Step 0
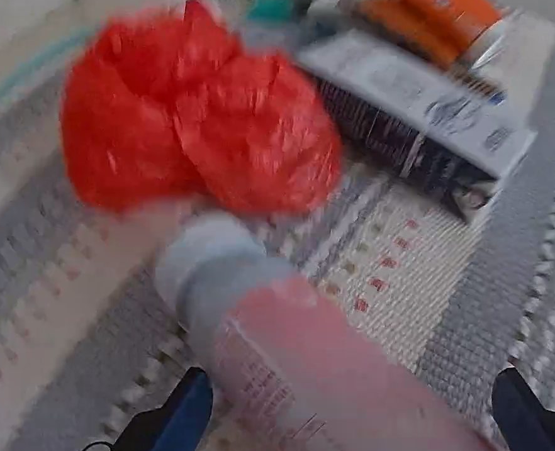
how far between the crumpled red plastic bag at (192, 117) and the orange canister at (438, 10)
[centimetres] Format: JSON {"value_cm": 21.3}
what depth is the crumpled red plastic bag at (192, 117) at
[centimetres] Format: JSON {"value_cm": 16.6}
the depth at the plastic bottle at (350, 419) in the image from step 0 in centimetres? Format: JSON {"value_cm": 9.4}
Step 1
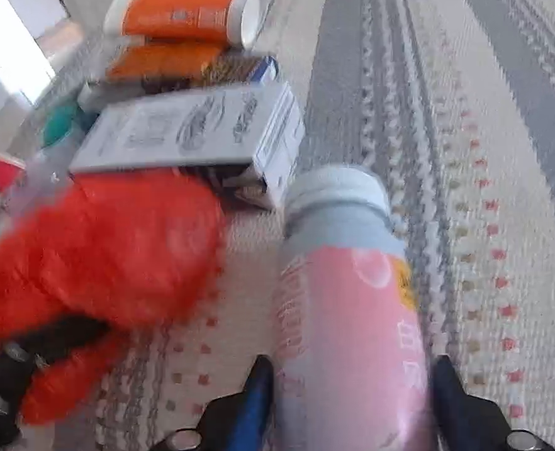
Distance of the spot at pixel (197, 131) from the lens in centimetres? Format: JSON {"value_cm": 19.6}
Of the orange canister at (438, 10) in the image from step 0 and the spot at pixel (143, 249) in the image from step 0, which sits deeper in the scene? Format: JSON {"value": "orange canister at (438, 10) in the image from step 0"}
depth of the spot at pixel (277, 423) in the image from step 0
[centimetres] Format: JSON {"value_cm": 10.3}
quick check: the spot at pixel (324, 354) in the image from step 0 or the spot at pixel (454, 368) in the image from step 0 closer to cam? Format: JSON {"value": "spot at pixel (324, 354) in the image from step 0"}
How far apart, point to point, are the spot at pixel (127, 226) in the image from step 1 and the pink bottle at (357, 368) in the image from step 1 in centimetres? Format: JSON {"value_cm": 11.7}
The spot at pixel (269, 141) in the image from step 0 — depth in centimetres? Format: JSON {"value_cm": 16.5}
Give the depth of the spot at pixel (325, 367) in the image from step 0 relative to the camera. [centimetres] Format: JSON {"value_cm": 10.4}
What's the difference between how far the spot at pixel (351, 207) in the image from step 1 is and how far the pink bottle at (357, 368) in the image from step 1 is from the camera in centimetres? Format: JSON {"value_cm": 3.9}
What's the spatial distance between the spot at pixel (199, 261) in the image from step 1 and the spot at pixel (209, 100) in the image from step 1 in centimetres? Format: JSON {"value_cm": 9.3}
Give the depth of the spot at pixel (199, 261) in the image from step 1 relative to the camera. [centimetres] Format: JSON {"value_cm": 16.9}
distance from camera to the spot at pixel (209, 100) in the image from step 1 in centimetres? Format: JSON {"value_cm": 20.8}
